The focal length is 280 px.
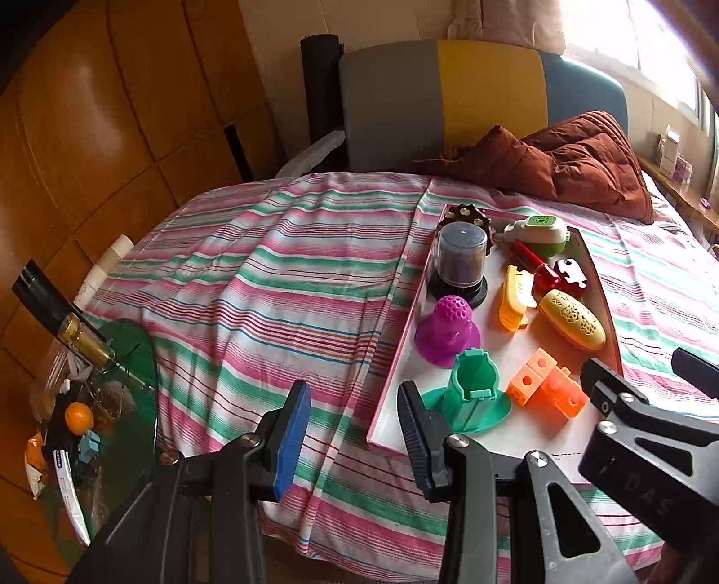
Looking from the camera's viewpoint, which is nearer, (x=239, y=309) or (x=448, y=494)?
(x=448, y=494)

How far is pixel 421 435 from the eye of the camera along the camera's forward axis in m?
0.082

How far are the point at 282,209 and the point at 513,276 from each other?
15.49 inches

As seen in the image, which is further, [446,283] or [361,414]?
[446,283]

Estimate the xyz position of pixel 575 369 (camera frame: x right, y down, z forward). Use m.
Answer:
(0.190, 0.048, 0.178)

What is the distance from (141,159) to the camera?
0.603 metres

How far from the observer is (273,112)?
1131 mm

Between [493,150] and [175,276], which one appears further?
[175,276]

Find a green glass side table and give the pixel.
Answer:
(130, 382)

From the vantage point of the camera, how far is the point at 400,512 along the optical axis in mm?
147

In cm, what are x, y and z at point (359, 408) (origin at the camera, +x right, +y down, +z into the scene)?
(0.4, 7.2, 20.2)

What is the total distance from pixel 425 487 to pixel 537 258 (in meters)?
0.263

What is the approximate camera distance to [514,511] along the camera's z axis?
5.5 centimetres

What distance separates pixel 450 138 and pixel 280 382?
95.8cm

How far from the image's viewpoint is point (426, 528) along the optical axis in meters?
0.136

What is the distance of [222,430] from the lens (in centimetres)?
20.6

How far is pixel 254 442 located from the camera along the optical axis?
0.076 meters

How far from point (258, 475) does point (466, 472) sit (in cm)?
5.7
